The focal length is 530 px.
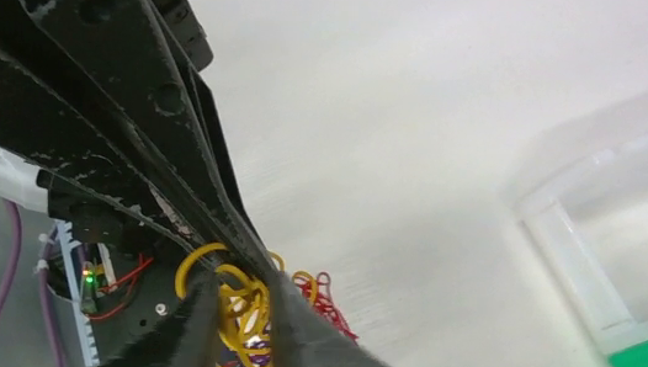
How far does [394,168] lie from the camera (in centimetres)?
48.4

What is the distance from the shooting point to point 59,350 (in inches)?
16.99

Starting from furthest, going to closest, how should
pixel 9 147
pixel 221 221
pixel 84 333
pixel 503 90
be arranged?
pixel 503 90 > pixel 84 333 > pixel 221 221 > pixel 9 147

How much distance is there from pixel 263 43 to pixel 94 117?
455 millimetres

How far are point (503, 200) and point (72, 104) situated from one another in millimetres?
401

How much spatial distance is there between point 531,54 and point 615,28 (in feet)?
0.244

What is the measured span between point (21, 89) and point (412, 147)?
1.344ft

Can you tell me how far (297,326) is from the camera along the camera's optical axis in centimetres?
9.9

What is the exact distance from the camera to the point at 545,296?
42.5 centimetres

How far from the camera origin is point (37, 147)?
11.9 cm

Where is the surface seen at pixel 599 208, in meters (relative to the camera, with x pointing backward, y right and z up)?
(-0.450, 0.213, -0.021)

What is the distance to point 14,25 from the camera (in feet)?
0.347

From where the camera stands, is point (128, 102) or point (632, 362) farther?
point (632, 362)

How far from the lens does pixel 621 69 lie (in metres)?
0.505

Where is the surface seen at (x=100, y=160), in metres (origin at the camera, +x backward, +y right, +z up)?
(-0.132, -0.058, 0.006)

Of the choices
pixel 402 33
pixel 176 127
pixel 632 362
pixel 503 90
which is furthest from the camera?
pixel 402 33

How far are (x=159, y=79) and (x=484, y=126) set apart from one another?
40.8 cm

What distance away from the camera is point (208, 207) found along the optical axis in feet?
0.505

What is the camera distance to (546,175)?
0.468 meters

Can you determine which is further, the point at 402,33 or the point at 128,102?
the point at 402,33

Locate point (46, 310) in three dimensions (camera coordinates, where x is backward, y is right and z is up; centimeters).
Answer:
(-44.5, -25.0, -11.5)

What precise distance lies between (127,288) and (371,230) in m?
0.218

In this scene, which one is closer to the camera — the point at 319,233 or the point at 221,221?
the point at 221,221
